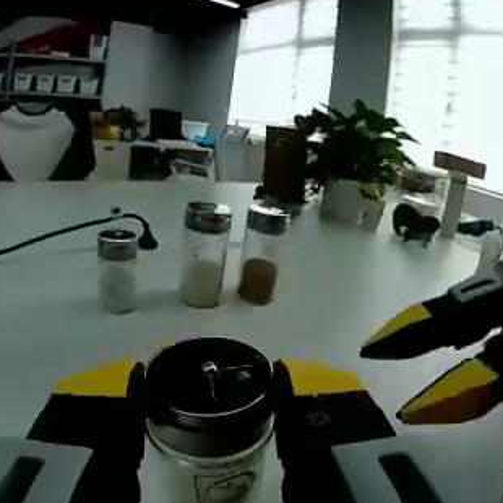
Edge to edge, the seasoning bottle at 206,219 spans 4.8 cm.
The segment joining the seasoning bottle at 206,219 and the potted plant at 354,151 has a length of 69.4 cm.
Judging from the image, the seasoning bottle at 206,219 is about 12.7 cm long.
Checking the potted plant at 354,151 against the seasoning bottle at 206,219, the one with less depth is the seasoning bottle.
